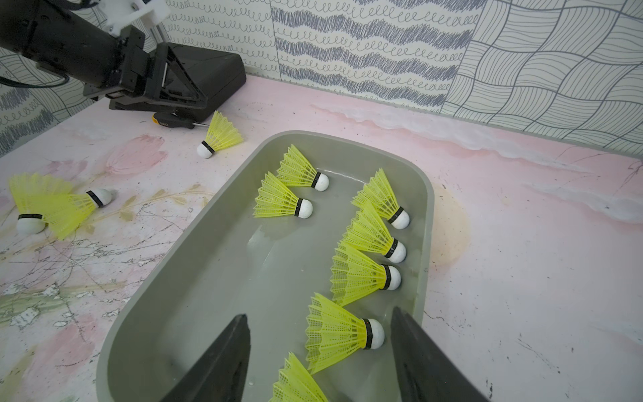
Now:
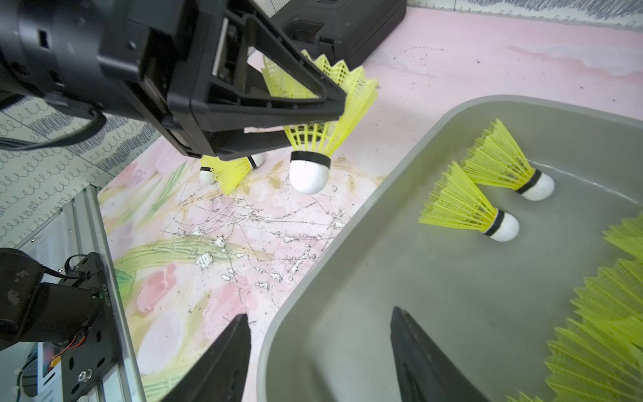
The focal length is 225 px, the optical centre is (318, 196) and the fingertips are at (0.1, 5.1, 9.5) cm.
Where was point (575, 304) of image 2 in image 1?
[340, 242]
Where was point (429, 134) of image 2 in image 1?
[252, 155]
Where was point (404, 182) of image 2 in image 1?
[238, 190]
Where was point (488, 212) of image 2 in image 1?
[292, 199]
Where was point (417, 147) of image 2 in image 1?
[244, 164]
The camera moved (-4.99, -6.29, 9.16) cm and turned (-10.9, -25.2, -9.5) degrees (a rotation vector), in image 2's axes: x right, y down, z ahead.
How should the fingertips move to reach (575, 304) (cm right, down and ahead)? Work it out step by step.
Match in image 1: (340, 242)
Lens distortion: small
Without the rotation = (340, 242) rotated by (10.9, 25.2, 9.5) degrees = (444, 214)
Parallax in x = 444 - 575 = -131 px
Pixels from centre = 444 - 318 = 126 px
Depth = (focal length * move right - pixels from centre * move ahead) / parallax = (225 * (-4.99) - 126 * 9.16) / (-131) = (-1122.75 - 1154.16) / (-131) = -2276.91 / (-131) = 17.4 cm
Right of the camera ≈ 19.9 cm
Down from the camera ≈ 7.8 cm
From the fingertips = (right, down, depth) - fingertips = (19.9, 7.8, 17.4) - (0.1, 5.1, 9.5) = (19.8, 2.7, 7.9) cm
Between the fingers? no
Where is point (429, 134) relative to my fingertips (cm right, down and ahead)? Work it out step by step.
Match in image 1: (252, 155)
Lens distortion: small
Without the rotation = (252, 155) rotated by (10.9, 25.2, 9.5) degrees = (364, 107)
Parallax in x = 364 - 429 = -65 px
Pixels from centre = 364 - 318 = 46 px
Depth = (focal length * move right - pixels from centre * move ahead) / parallax = (225 * (-4.99) - 46 * 9.16) / (-65) = (-1122.75 - 421.36) / (-65) = -1544.11 / (-65) = 23.8 cm
Right of the camera ≈ 11.7 cm
Down from the camera ≈ -6.1 cm
From the fingertips = (right, down, depth) - fingertips = (11.7, -6.1, 23.8) - (0.1, 5.1, 9.5) = (11.6, -11.2, 14.3) cm
Between the fingers? no
